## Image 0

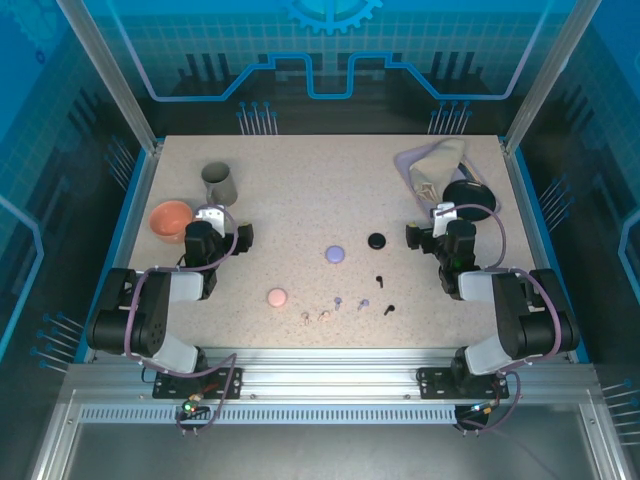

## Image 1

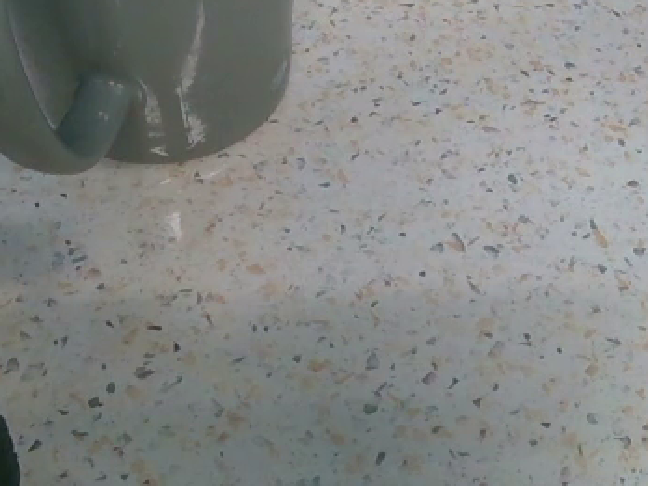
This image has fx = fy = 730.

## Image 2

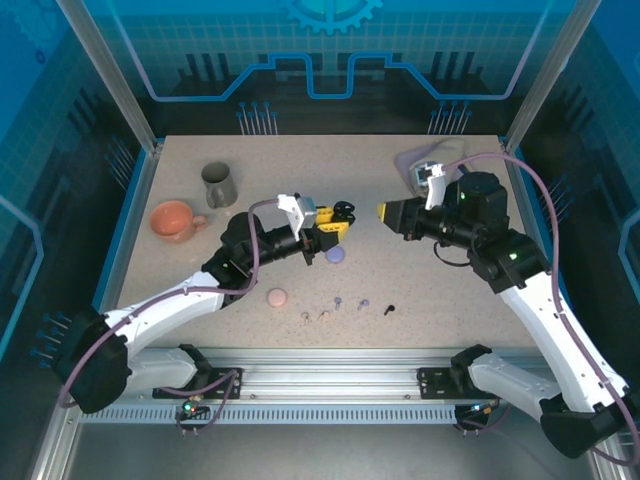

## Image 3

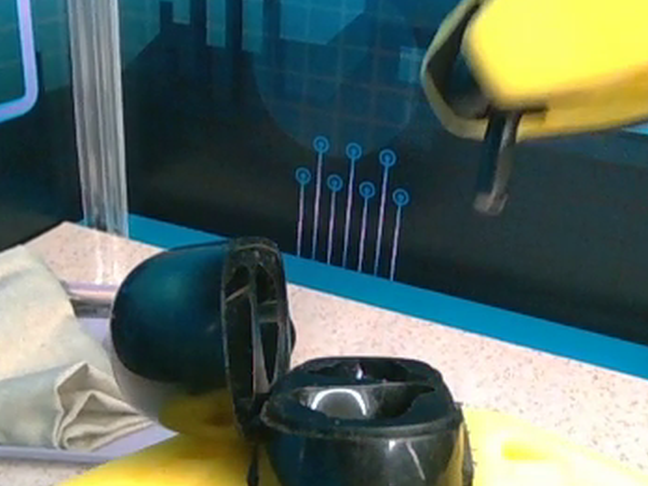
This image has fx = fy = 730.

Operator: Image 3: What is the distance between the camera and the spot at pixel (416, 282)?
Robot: 30 inches.
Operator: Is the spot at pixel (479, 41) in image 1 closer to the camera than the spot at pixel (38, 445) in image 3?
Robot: Yep.
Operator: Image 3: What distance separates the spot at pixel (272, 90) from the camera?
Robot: 30 inches.
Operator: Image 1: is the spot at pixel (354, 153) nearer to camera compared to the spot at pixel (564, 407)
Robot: Nope.
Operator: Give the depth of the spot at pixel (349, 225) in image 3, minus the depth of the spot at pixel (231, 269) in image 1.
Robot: 23 inches.
